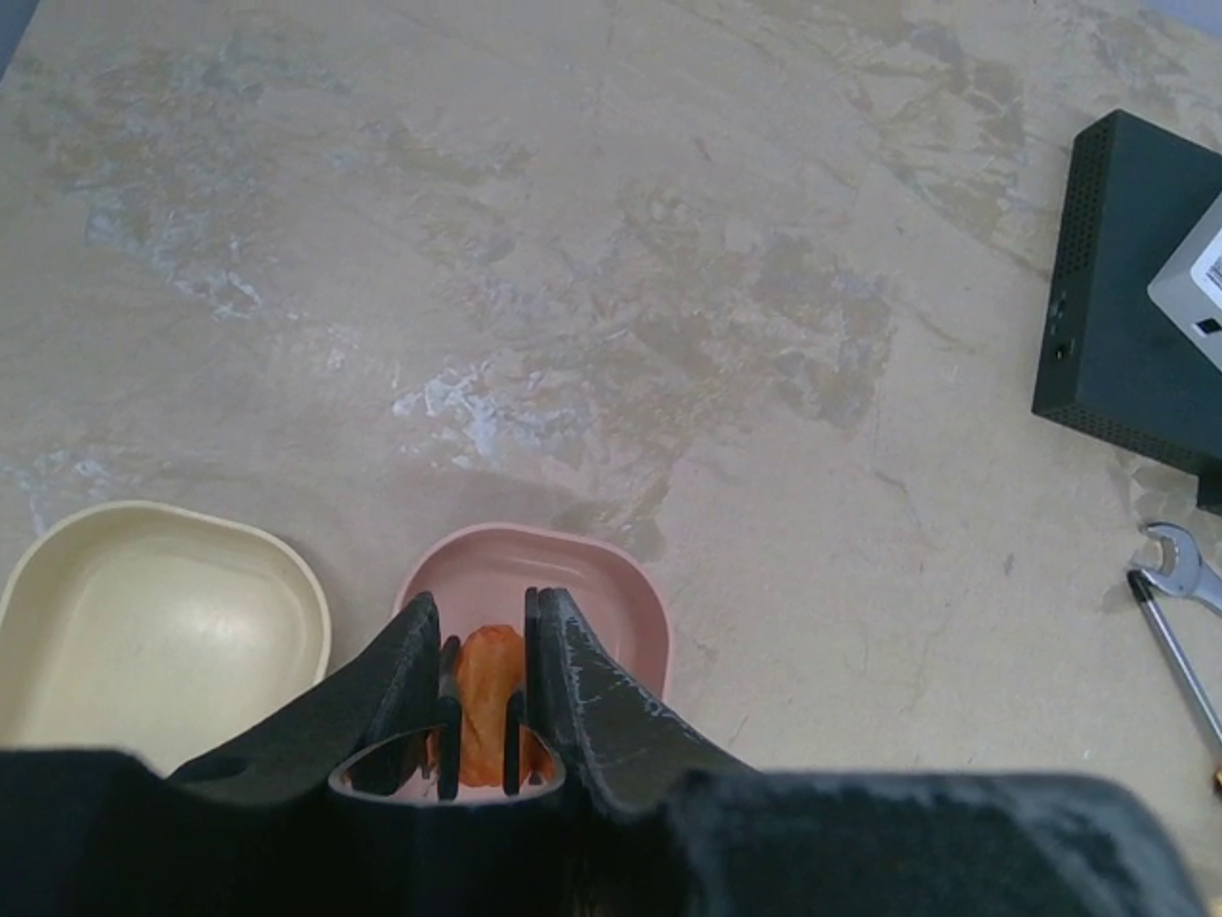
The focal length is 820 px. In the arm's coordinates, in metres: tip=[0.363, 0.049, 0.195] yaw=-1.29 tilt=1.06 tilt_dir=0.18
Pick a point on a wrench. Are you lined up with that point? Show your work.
Wrench: pixel (1182, 577)
Where the gripper would land if lowered straight down: (429, 623)
Gap right in the image ≈ 0.356 m
Gap up in the image ≈ 0.024 m
Image right, in the arm's axes = (cos(yaw), sin(yaw)) = (cos(-1.29), sin(-1.29)) = (0.277, -0.961)
Image up, in the arm's axes = (-sin(yaw), cos(yaw)) = (0.961, 0.277)
Move = gap right * image right + gap up * image up = 0.356 * (0.277, -0.961) + 0.024 * (0.961, 0.277) = (0.122, -0.335) m
New position = tip + move = (0.363, 0.049) + (0.122, -0.335) = (0.485, -0.286) m
Distance to move = sqrt(0.122^2 + (-0.335)^2) = 0.357 m
Lined up (within 0.02 m)? 0.357 >= 0.02, so no
